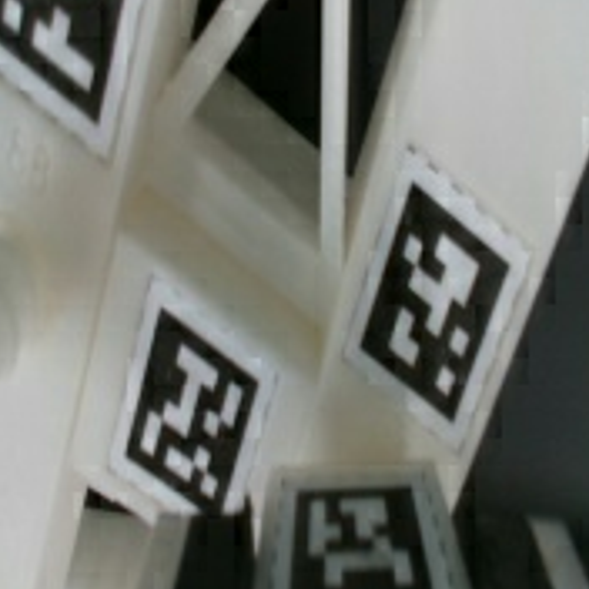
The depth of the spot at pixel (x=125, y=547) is 8.3 inches.
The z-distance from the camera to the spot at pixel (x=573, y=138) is 3.4 inches.
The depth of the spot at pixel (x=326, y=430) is 3.9 inches.
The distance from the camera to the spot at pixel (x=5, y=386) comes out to 4.0 inches.
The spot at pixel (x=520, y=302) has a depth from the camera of 3.6 inches.
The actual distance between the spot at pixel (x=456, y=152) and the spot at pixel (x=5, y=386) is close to 3.3 inches.
